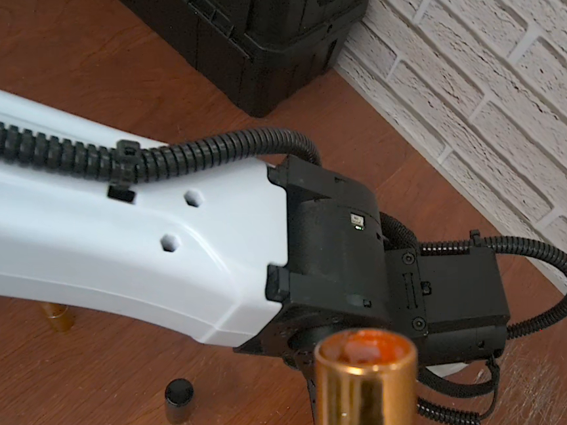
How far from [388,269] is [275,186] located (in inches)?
2.66

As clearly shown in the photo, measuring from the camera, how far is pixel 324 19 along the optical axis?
552 millimetres

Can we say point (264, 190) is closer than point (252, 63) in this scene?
Yes

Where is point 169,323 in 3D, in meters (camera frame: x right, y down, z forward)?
(-0.040, 0.039, 0.170)

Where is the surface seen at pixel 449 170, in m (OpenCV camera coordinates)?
(0.257, -0.062, 0.655)

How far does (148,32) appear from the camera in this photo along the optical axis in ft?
2.101

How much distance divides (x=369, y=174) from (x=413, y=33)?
190 mm

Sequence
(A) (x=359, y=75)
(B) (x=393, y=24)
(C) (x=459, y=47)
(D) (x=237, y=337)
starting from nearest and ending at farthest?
(D) (x=237, y=337)
(C) (x=459, y=47)
(B) (x=393, y=24)
(A) (x=359, y=75)

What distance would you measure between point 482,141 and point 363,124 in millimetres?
170

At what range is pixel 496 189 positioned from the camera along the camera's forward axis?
61.0cm

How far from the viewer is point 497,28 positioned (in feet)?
1.703

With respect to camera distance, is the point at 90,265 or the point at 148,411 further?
the point at 148,411

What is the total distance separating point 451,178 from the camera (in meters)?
0.659

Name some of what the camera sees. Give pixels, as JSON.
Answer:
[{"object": "gold lipstick", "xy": [364, 424]}]

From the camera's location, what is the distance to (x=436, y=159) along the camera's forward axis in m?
0.665

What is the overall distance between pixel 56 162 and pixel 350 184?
0.115 m

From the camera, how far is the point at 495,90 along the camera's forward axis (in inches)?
21.72

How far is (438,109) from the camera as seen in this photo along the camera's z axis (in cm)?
62.7
